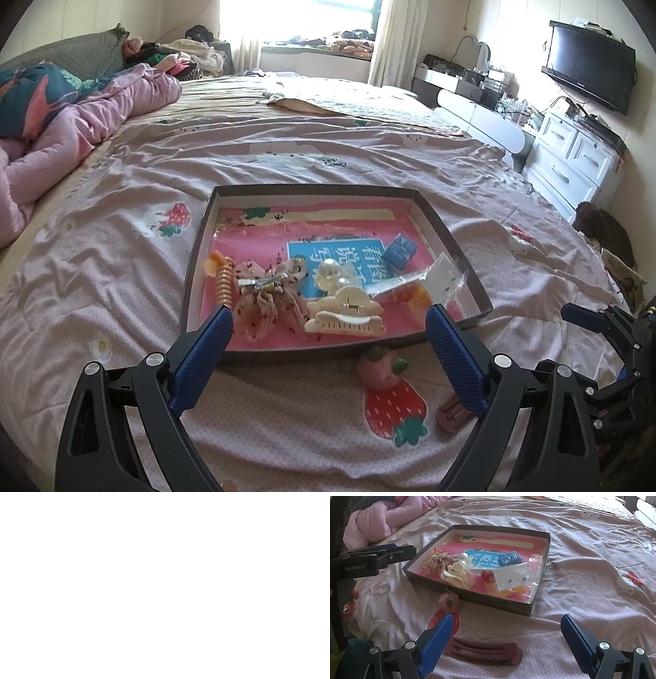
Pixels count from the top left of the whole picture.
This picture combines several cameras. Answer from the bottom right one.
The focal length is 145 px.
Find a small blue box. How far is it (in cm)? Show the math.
Pixel: (509, 558)
Edges: (497, 561), (520, 556)
Apparent size = √((520 − 497)² + (561 − 556)²) = 24 px
Actual size ≈ 4.7 cm
Depth = focal length × actual size / apparent size = 145 × 4.7 / 24 = 28.4 cm
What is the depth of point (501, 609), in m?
0.223
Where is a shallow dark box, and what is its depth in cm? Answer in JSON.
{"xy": [471, 596], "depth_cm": 22.7}
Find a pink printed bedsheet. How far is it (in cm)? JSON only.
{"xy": [590, 568], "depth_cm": 27.5}
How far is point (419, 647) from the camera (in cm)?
6.6
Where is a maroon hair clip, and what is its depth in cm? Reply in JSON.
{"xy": [484, 652], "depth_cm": 17.2}
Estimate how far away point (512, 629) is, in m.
0.203
